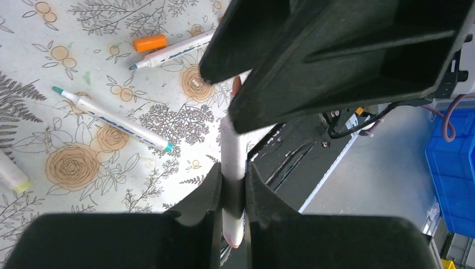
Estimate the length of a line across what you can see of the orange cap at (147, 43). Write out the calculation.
True size ≈ 3.1 cm
Endpoints: (134, 46), (165, 40)
Apparent size = √((165 − 134)² + (46 − 40)²) = 32 px
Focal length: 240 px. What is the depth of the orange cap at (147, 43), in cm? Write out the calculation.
Distance from the camera = focal length × true size ÷ apparent size = 240 × 3.1 ÷ 32 = 23.2 cm
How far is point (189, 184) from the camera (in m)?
0.272
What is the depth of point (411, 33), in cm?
8.2
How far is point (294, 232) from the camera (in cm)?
3.4
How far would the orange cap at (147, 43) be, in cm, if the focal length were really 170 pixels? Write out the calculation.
Distance from the camera = focal length × true size ÷ apparent size = 170 × 3.1 ÷ 32 = 16.5 cm
